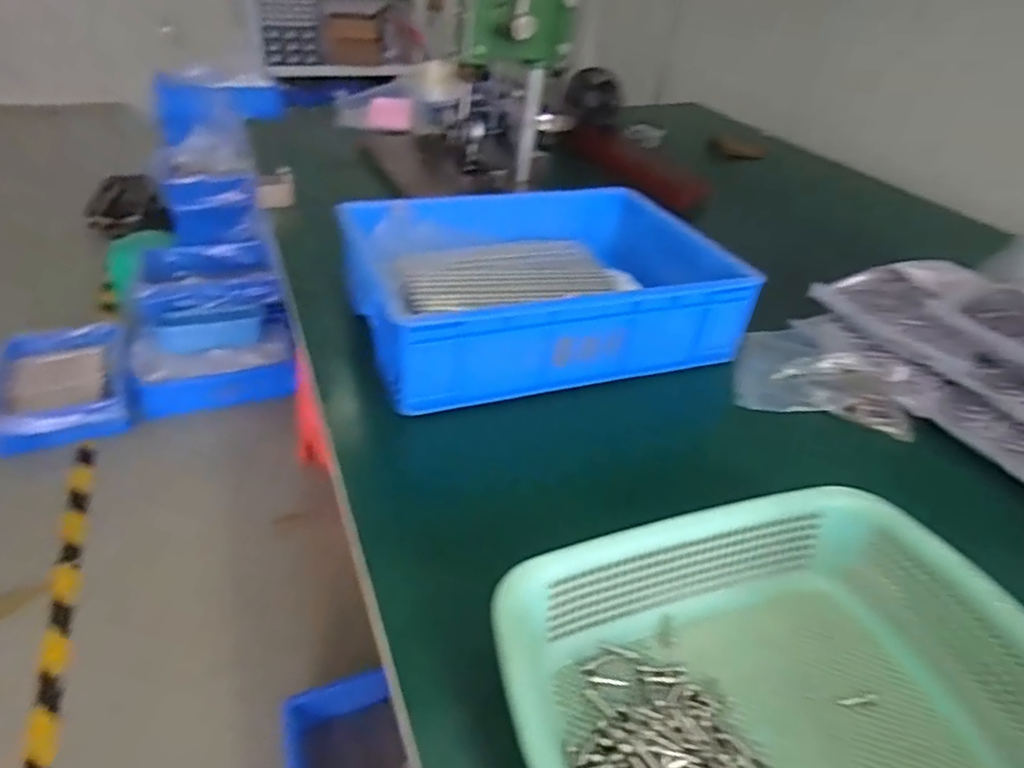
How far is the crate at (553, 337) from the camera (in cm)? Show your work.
Opposite edges: (369, 335), (762, 274)
Actual size ≈ 46.5 cm
Apparent size = √((762 - 369)² + (335 - 274)²) = 398 px
Focal length ≈ 650 px
Distance = focal length × actual size / apparent size = 650 × 46.5 / 398 = 75.9 cm
